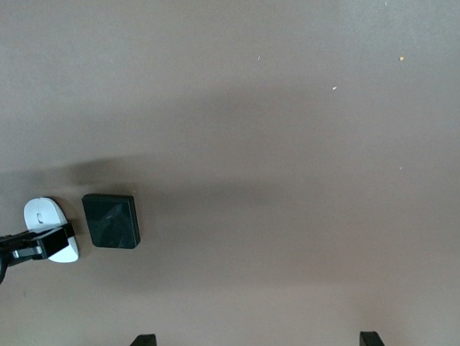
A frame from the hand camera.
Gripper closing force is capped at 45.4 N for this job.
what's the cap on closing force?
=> Closing force is capped at 45.4 N.
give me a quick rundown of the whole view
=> A mostly bare, plain greyish surface with a few tiny specks on it. On the left, a rounded white object sits partly under a black mechanical part, next to a dark squarish item. Two black tips poke in at the bottom edge.
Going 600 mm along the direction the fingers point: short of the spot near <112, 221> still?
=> Nope
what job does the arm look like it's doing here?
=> A black gripper seems to be handling a white mouse-like object, though the exact goal isn't clear.
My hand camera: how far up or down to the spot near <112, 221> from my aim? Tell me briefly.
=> Nudge it 8 mm up.
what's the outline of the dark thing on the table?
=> Roughly square, slightly rounded corners
